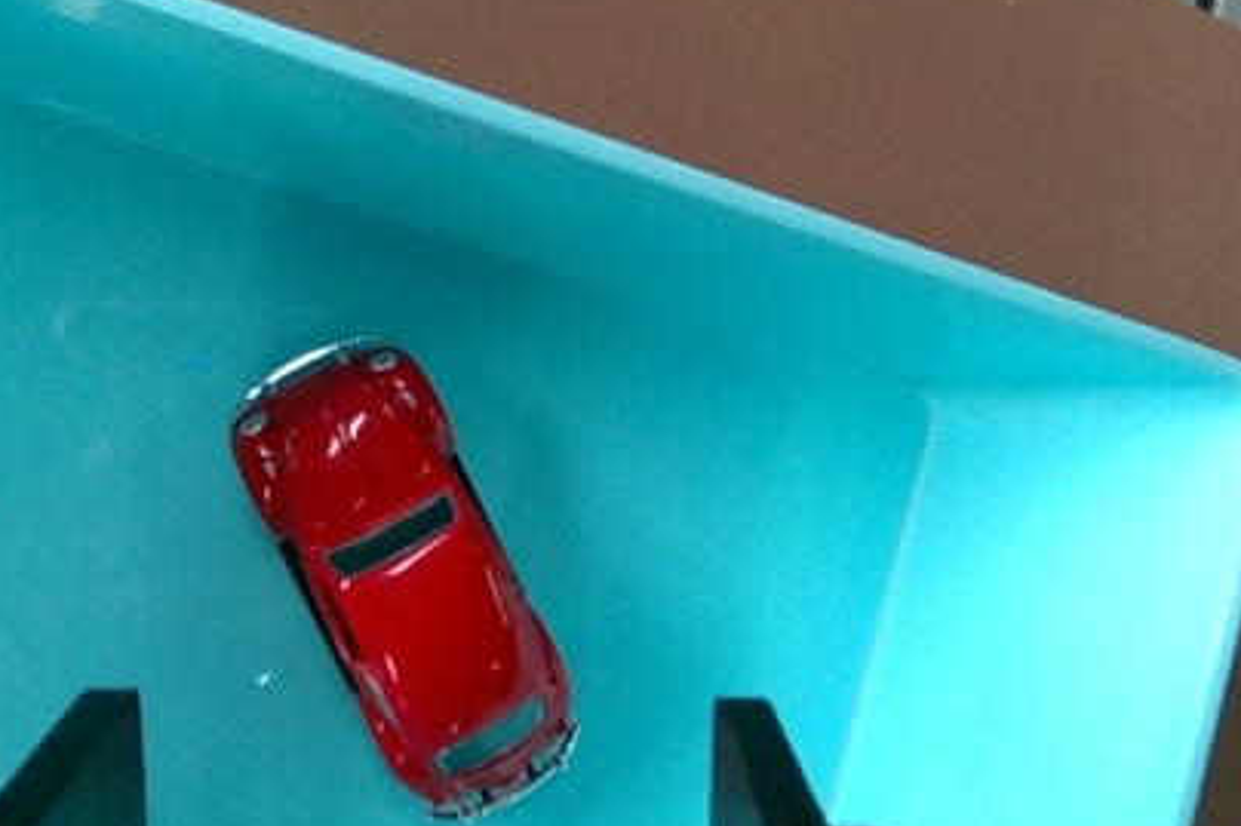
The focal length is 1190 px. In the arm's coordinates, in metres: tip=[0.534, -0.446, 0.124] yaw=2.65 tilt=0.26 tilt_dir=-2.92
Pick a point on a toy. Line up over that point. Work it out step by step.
Toy: pixel (407, 584)
Where the gripper would land: (377, 616)
Offset right in the image ≈ 0.006 m
Offset up in the image ≈ 0.006 m
Image right, in the arm's axes = (cos(yaw), sin(yaw)) = (cos(2.65), sin(2.65)) = (-0.882, 0.472)
Image up, in the arm's axes = (-sin(yaw), cos(yaw)) = (-0.472, -0.882)
Move = offset right × image right + offset up × image up = 0.006 × (-0.882, 0.472) + 0.006 × (-0.472, -0.882) = (-0.008, -0.002) m
Goal = tip + move = (0.534, -0.446) + (-0.008, -0.002) = (0.526, -0.448) m
Distance to move = √((-0.008)² + (-0.002)²) = 0.008 m
Lined up before moving (within 0.02 m)? 0.008 < 0.02, so yes
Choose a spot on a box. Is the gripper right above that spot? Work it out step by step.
Box: pixel (1061, 578)
Where the gripper would land: (377, 616)
Offset right in the image ≈ 0.147 m
Offset up in the image ≈ 0.004 m
Image right, in the arm's axes = (cos(yaw), sin(yaw)) = (cos(2.65), sin(2.65)) = (-0.882, 0.472)
Image up, in the arm's axes = (-sin(yaw), cos(yaw)) = (-0.472, -0.882)
Move = offset right × image right + offset up × image up = 0.147 × (-0.882, 0.472) + 0.004 × (-0.472, -0.882) = (-0.132, 0.066) m
Goal = tip + move = (0.534, -0.446) + (-0.132, 0.066) = (0.402, -0.380) m
Distance to move = √((-0.132)² + 0.066²) = 0.148 m
Lined up (within 0.02 m)? 0.148 ≥ 0.02, so no
